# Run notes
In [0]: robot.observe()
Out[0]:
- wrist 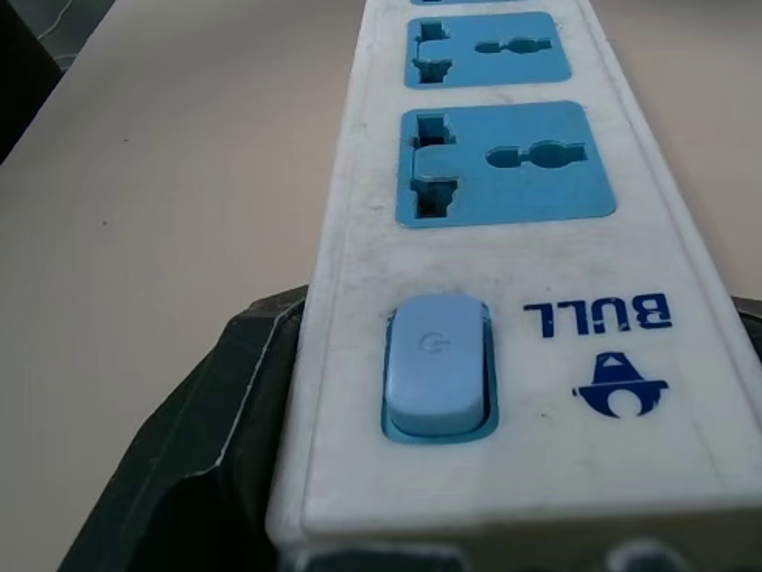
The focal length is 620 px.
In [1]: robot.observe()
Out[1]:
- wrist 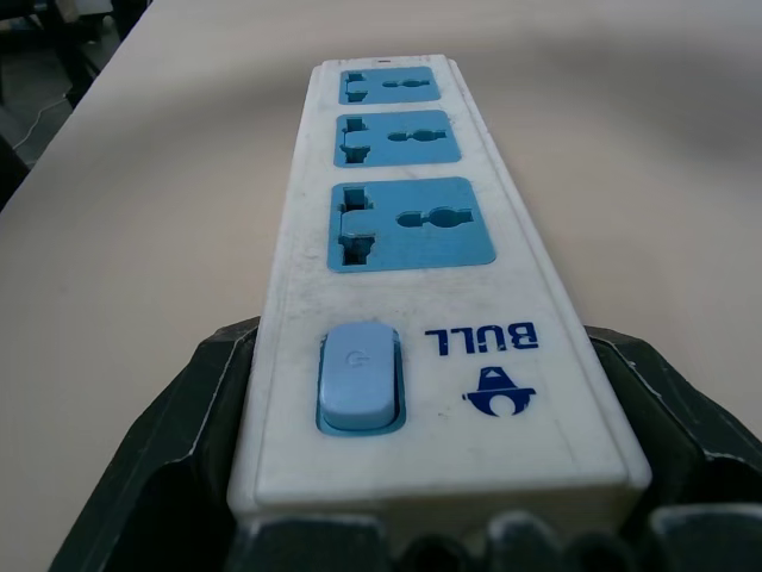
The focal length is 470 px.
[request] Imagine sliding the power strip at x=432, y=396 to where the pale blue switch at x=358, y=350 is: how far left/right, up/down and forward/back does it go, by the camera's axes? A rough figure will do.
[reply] 1 cm left / 1 cm up / 0 cm forward
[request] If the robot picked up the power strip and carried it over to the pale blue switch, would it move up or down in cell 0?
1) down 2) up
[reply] 1
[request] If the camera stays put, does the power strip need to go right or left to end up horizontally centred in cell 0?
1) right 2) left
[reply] 2
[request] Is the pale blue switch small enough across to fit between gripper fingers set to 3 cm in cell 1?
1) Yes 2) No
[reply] 1
